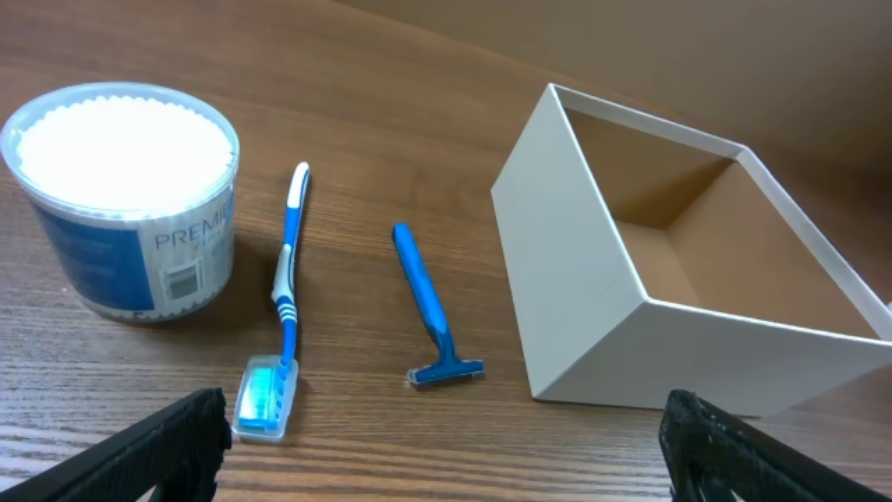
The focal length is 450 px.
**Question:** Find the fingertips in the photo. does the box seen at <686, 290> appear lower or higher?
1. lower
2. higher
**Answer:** 2. higher

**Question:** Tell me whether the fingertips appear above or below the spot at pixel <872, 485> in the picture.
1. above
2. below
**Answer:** 1. above

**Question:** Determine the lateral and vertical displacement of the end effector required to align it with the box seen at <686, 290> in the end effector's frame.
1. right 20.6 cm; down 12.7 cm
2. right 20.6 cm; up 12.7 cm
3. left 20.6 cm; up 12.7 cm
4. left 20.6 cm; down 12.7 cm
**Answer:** 1. right 20.6 cm; down 12.7 cm

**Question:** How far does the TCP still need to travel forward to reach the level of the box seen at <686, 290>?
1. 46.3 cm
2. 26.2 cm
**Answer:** 2. 26.2 cm

